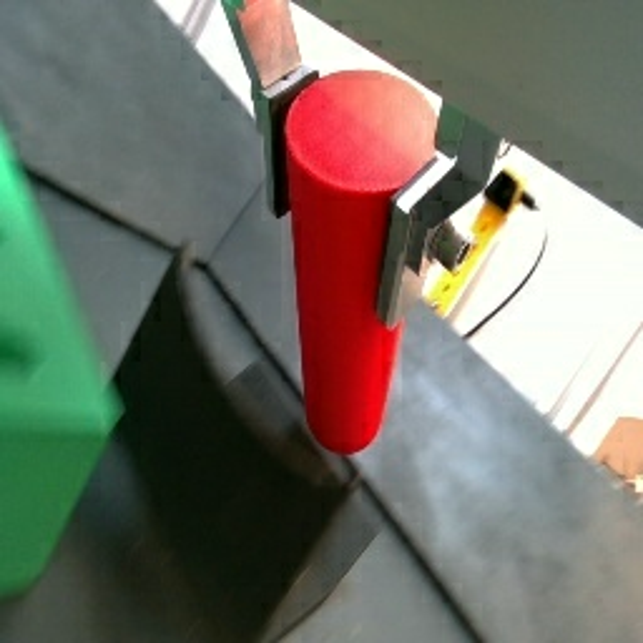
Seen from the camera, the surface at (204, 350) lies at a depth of 6.7 inches.
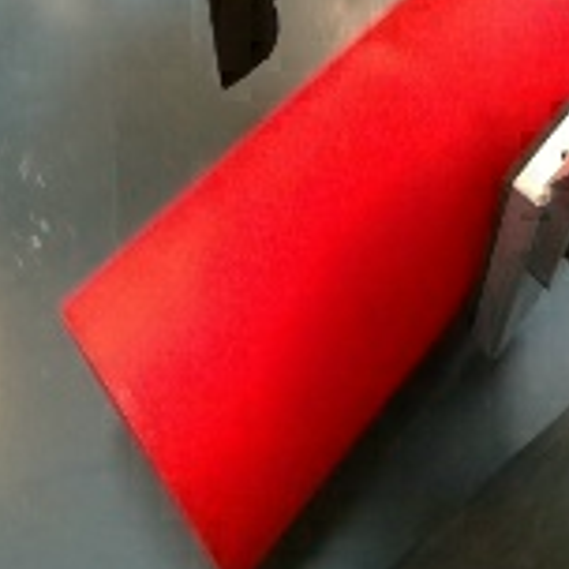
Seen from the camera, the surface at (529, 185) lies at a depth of 4.1 inches.
